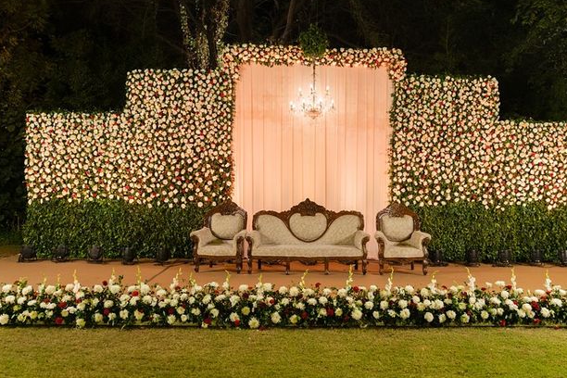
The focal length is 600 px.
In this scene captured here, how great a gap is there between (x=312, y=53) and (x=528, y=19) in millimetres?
6997

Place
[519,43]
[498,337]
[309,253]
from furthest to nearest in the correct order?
[519,43] > [309,253] > [498,337]

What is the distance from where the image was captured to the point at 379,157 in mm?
9619

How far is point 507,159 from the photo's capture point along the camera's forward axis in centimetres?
946

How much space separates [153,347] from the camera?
4752 mm

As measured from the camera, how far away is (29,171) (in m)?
9.56

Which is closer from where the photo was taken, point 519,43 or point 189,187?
point 189,187

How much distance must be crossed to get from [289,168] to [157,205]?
217 centimetres

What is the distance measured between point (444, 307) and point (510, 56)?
9.66 meters

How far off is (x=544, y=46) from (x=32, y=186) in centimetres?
1127

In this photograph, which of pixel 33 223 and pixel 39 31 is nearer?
pixel 33 223

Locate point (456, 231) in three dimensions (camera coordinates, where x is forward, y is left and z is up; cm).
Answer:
(943, -275, -67)

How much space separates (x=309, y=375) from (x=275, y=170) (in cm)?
570

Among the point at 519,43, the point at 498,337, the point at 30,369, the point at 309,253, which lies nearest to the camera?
the point at 30,369

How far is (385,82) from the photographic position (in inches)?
378

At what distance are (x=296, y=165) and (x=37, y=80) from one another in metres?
8.13

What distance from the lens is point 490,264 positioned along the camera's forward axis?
938 centimetres

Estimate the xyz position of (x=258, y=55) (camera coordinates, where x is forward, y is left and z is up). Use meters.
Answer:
(9.43, 0.40, 2.10)

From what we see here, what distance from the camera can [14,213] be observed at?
13.0m

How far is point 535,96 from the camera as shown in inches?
548

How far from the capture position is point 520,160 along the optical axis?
947 centimetres

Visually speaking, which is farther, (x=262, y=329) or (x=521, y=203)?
(x=521, y=203)

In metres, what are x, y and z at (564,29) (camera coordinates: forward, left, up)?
(13.05, -6.22, 3.54)
